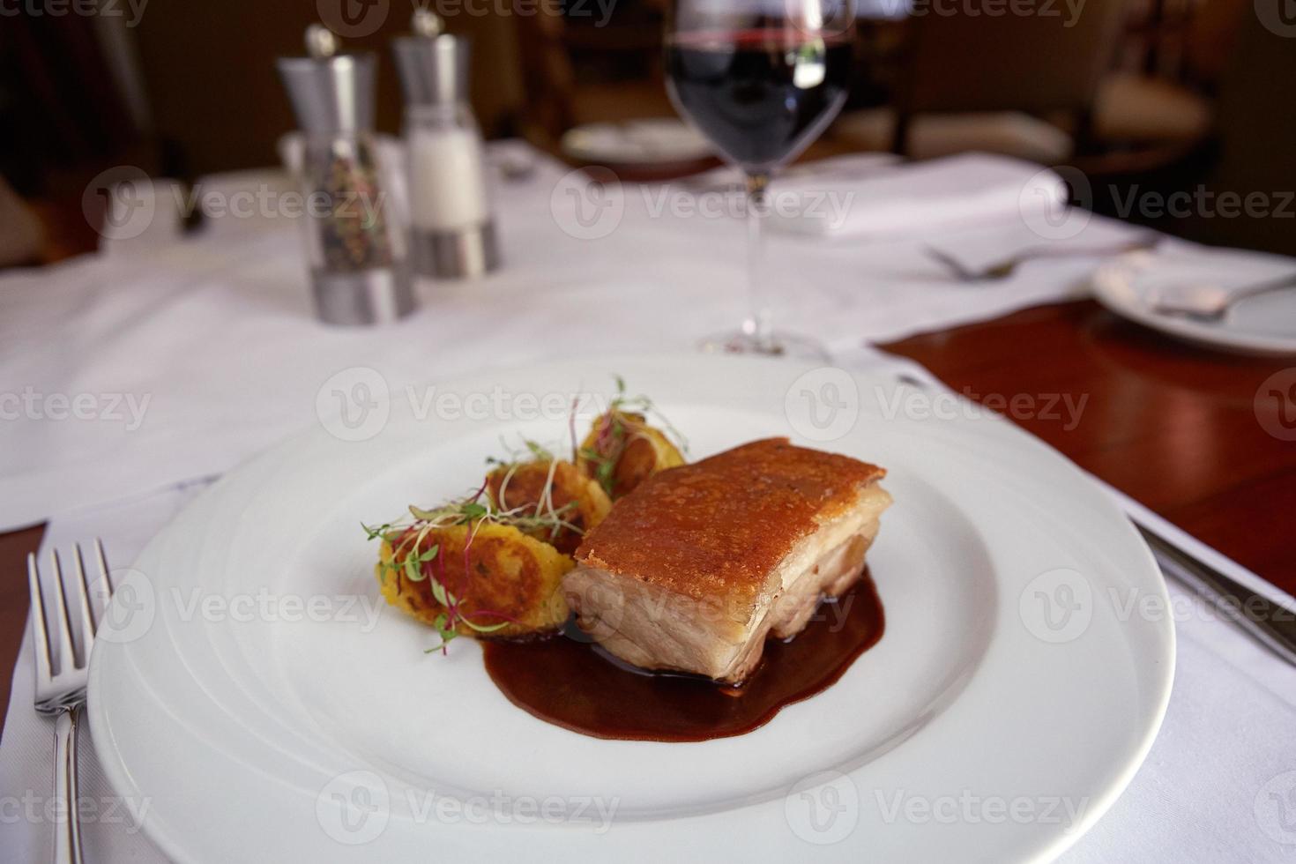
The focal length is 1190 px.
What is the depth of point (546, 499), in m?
0.441
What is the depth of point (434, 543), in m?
0.418
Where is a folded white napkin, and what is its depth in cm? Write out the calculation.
Pixel: (918, 197)
Opposite edges: (772, 210), (1066, 187)
Size in pixels = √((1066 - 772)² + (210 - 187)²) = 295 px
Real size ≈ 19.4 cm
Distance from the camera = focal length × real size / size in pixels = 1190 × 19.4 / 295 = 78.3 cm
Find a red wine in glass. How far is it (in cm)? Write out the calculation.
Pixel: (758, 112)
Opposite edges: (758, 0), (761, 353)
Size in pixels = √((761 - 758)² + (353 - 0)²) = 353 px
Real size ≈ 17.1 cm
Distance from the camera = focal length × real size / size in pixels = 1190 × 17.1 / 353 = 57.6 cm
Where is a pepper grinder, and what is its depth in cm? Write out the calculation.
Pixel: (344, 188)
Opposite edges: (317, 25), (367, 323)
Size in pixels = √((367 - 317)² + (323 - 25)²) = 302 px
Real size ≈ 16.6 cm
Distance from the camera = focal length × real size / size in pixels = 1190 × 16.6 / 302 = 65.4 cm
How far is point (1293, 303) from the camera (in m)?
0.613
